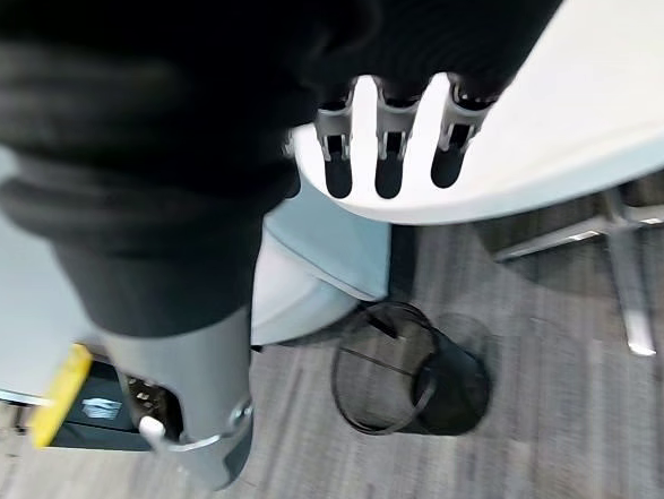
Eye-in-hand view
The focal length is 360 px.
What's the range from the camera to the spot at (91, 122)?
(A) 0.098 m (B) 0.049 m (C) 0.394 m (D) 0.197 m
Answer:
B
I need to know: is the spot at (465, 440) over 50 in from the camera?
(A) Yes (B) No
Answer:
B
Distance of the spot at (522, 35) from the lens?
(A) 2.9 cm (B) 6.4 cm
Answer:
B
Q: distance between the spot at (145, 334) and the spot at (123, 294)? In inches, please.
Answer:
0.4 in
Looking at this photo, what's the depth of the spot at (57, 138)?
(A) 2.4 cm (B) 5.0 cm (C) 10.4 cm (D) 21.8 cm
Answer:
B
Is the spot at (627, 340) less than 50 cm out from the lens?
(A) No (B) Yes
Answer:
A
